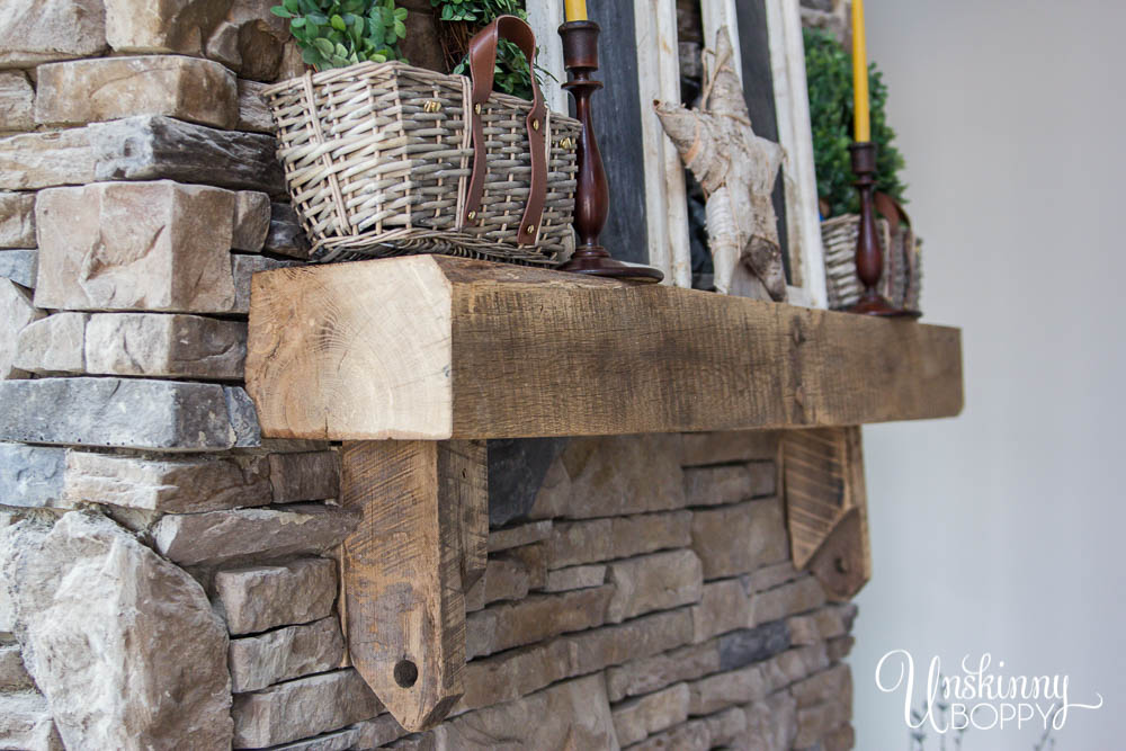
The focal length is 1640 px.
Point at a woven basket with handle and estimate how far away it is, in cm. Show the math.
Position in the image: (428, 160)
Edge pixels: (279, 144), (574, 173)
Apparent size = √((574 - 279)² + (173 - 144)²) = 296 px
Physical size ≈ 34.7 cm
Depth = focal length × physical size / apparent size = 1640 × 34.7 / 296 = 192.3 cm
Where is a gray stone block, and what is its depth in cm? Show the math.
Position in the image: (251, 532)
Edge pixels: (154, 541), (357, 522)
Apparent size = √((357 - 154)² + (541 - 522)²) = 204 px
Physical size ≈ 24.2 cm
Depth = focal length × physical size / apparent size = 1640 × 24.2 / 204 = 194.5 cm
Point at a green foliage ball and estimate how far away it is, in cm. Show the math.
Position in the image: (839, 125)
Edge pixels: (821, 30), (859, 208)
Apparent size = √((859 - 821)² + (208 - 30)²) = 182 px
Physical size ≈ 32.4 cm
Depth = focal length × physical size / apparent size = 1640 × 32.4 / 182 = 292.0 cm
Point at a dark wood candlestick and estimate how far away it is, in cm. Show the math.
Position in the image: (591, 163)
Edge pixels: (573, 21), (605, 276)
Apparent size = √((605 - 573)² + (276 - 21)²) = 257 px
Physical size ≈ 33.4 cm
Depth = focal length × physical size / apparent size = 1640 × 33.4 / 257 = 213.1 cm
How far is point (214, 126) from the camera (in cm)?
196.5
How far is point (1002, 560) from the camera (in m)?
3.59
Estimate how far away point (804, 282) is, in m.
2.70
